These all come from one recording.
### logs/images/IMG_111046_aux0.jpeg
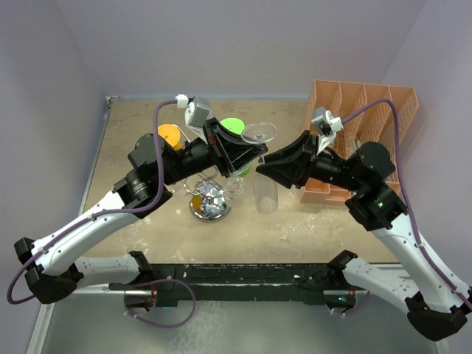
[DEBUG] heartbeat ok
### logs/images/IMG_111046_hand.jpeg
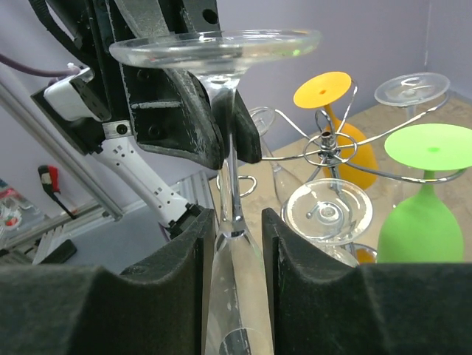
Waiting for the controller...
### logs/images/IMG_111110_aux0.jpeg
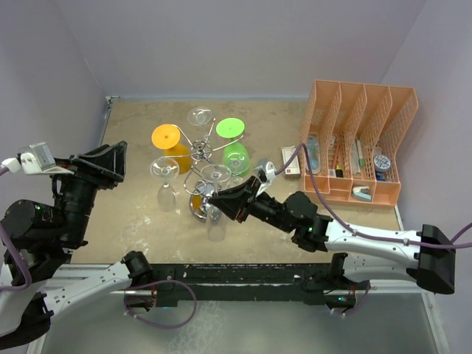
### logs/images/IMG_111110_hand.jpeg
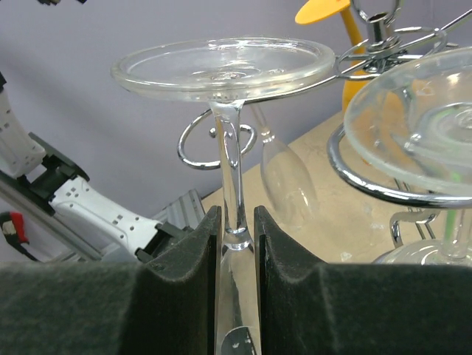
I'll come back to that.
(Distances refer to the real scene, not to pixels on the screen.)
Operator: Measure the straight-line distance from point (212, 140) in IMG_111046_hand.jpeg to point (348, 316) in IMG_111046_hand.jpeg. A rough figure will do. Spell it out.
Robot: eight centimetres
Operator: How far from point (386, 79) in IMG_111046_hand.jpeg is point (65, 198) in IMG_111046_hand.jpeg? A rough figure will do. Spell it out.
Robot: one hundred sixteen centimetres
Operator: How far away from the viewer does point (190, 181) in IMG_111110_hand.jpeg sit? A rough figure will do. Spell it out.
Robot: seventy-four centimetres
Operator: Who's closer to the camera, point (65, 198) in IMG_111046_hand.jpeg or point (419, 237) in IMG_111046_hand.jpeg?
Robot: point (419, 237) in IMG_111046_hand.jpeg
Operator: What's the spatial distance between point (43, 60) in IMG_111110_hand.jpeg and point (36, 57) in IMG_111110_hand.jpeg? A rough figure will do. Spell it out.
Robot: one centimetre
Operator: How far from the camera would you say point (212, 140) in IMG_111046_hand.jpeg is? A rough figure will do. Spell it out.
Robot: eleven centimetres
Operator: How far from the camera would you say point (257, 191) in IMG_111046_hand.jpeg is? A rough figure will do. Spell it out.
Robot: seventy-seven centimetres
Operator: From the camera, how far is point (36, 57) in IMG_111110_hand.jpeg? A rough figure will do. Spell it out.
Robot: fifty-three centimetres
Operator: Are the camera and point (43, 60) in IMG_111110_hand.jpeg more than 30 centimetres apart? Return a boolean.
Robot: true
